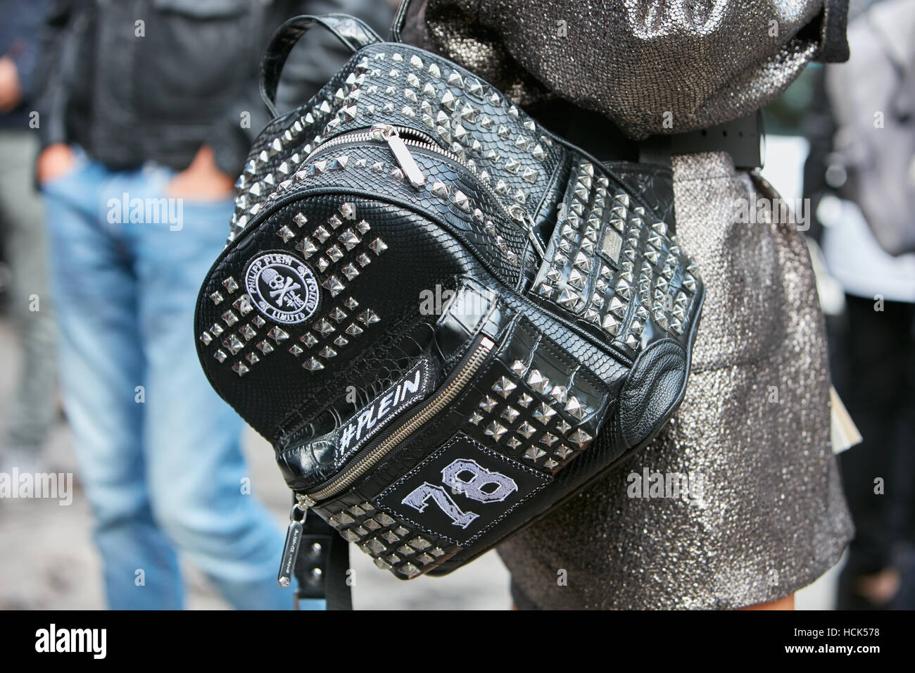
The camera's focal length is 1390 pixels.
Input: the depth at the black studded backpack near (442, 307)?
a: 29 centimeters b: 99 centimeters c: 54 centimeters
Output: b: 99 centimeters
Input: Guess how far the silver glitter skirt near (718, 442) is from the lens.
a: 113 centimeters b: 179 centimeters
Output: a: 113 centimeters
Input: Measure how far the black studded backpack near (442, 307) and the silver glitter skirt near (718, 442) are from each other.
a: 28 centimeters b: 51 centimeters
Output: a: 28 centimeters
